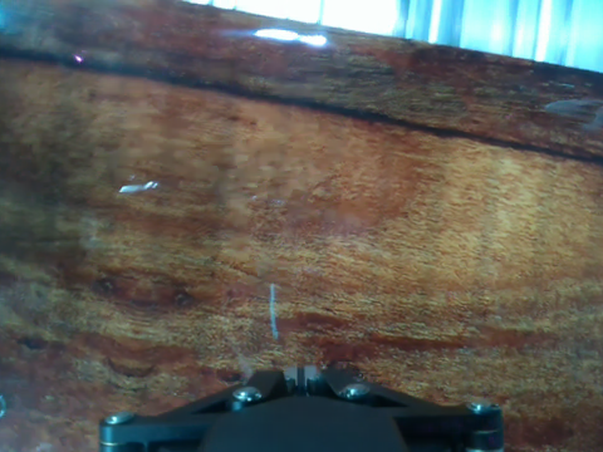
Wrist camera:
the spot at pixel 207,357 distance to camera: 42.9 centimeters.
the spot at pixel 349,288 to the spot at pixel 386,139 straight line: 11.4 centimeters.
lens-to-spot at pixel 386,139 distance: 42.0 centimeters.
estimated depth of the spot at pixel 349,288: 42.6 centimeters.
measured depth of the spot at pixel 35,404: 43.1 centimeters.
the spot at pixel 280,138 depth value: 42.1 centimeters.
